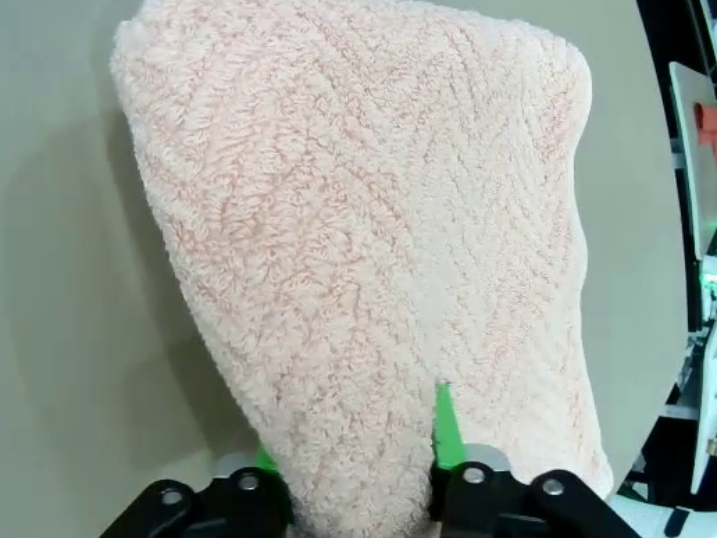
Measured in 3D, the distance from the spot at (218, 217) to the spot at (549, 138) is 12.2 centimeters.
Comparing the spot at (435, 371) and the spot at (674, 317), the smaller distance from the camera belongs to the spot at (435, 371).
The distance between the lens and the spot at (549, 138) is 16.6 centimeters.
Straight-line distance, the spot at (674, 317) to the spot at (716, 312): 106.5 centimeters.
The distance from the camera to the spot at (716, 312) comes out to 133.8 centimeters.
